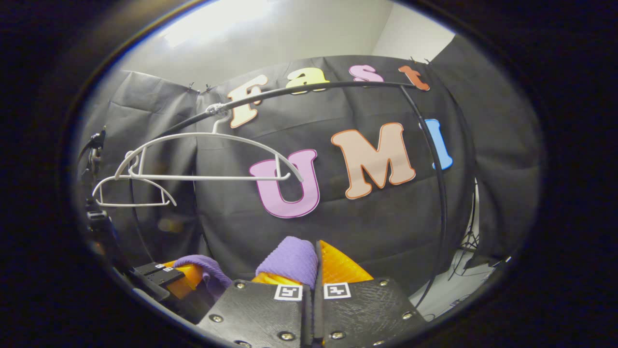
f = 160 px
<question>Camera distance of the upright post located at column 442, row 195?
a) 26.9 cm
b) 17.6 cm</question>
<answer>a</answer>
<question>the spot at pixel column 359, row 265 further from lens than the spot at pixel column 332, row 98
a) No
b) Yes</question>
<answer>a</answer>
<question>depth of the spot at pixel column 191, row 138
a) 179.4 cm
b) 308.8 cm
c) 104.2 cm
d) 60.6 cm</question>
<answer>d</answer>
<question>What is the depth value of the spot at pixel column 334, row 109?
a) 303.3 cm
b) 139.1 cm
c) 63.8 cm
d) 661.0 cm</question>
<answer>c</answer>
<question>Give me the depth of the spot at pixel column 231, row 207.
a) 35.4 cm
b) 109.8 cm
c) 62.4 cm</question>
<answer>c</answer>
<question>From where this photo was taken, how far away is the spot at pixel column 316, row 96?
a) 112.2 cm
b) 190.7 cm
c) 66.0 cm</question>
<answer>c</answer>
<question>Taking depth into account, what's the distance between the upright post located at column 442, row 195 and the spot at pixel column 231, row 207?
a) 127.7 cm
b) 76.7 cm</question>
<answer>b</answer>
